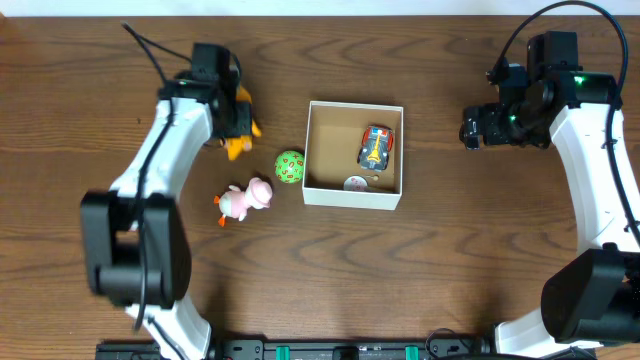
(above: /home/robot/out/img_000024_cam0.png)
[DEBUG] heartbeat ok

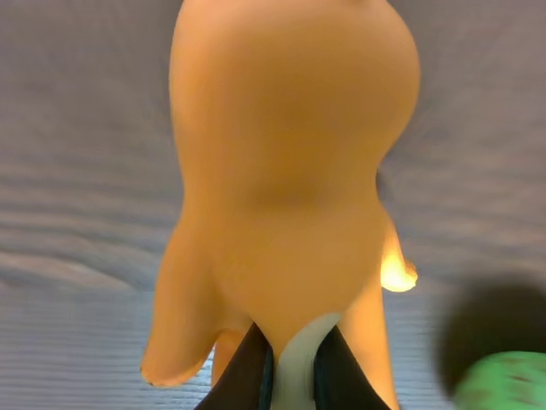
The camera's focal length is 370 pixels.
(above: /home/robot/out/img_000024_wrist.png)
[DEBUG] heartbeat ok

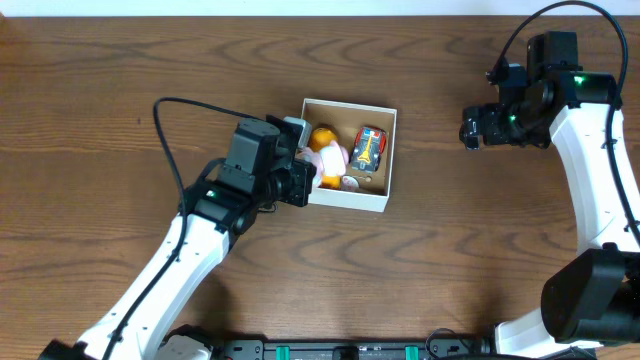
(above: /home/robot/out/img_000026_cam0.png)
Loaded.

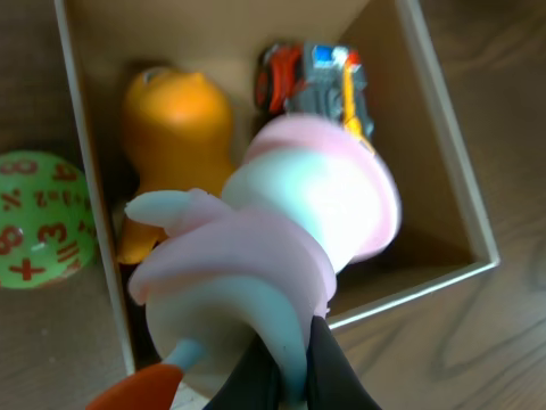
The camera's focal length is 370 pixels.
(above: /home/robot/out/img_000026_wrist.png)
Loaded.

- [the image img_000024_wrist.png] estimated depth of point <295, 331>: 7 centimetres
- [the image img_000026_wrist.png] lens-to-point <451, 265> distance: 23 centimetres
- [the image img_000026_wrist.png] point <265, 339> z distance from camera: 8 centimetres
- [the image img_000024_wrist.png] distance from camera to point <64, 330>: 19 centimetres
